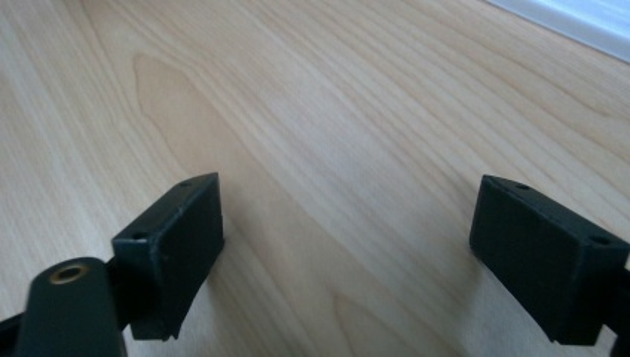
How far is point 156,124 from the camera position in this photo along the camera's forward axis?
0.398ft

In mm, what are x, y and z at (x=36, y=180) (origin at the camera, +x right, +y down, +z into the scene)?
(-95, 1, 110)

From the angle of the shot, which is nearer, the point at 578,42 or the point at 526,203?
the point at 526,203

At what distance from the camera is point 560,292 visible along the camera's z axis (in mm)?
62

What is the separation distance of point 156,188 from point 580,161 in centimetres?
15.2

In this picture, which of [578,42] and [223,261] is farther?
[578,42]

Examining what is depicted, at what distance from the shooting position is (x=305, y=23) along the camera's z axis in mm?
150

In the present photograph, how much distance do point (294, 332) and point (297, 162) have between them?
55 millimetres

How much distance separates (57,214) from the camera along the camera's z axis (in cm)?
10.4

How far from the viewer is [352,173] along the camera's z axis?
113 millimetres

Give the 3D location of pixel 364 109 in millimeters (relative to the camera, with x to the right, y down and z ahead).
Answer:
(20, -27, 127)

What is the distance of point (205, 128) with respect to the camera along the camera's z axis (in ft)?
0.40

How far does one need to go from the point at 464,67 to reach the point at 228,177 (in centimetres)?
10.9

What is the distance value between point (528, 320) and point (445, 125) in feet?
0.23

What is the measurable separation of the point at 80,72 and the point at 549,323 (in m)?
0.17

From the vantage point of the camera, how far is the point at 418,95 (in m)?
0.13

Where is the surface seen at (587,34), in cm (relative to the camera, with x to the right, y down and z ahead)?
(12.3, -6.4, 14.5)

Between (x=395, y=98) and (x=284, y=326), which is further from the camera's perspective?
(x=395, y=98)

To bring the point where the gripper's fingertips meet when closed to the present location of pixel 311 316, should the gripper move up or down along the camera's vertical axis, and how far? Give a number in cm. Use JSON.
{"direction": "down", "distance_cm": 3.3}

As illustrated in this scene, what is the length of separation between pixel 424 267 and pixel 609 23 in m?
0.14

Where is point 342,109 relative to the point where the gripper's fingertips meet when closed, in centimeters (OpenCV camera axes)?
(0.2, -3.3, 1.4)

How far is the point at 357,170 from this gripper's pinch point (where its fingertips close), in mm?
11

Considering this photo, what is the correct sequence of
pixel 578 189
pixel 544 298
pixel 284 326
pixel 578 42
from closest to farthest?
pixel 544 298 → pixel 284 326 → pixel 578 189 → pixel 578 42

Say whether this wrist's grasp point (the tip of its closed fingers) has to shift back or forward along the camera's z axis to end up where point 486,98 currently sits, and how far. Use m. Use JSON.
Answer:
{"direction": "forward", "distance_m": 0.018}

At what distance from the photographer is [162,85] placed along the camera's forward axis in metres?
0.13

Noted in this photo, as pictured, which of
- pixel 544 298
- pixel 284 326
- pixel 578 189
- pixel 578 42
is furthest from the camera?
pixel 578 42

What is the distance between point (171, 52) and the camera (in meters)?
0.14
